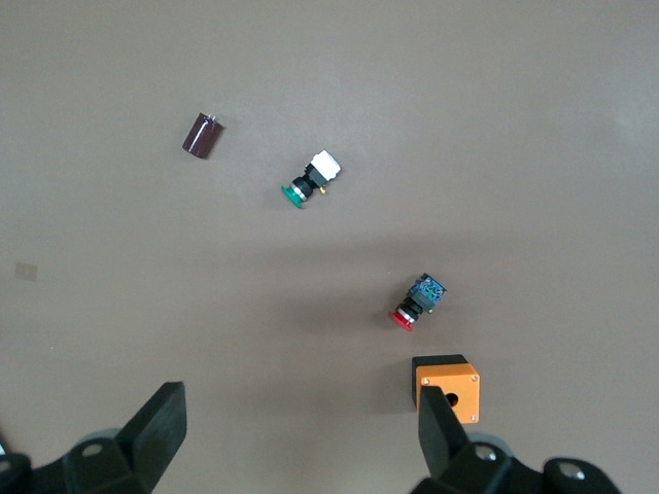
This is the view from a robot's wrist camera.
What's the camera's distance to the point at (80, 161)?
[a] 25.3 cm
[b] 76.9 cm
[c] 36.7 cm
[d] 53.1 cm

[d]

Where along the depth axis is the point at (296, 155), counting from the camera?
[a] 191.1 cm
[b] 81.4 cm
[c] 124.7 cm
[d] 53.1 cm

[d]

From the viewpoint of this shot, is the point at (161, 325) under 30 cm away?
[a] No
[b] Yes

[a]

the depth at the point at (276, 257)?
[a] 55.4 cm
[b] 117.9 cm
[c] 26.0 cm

[a]

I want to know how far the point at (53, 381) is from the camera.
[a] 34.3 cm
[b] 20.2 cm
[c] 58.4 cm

[c]

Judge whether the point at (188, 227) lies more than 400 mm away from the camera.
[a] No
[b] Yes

[b]

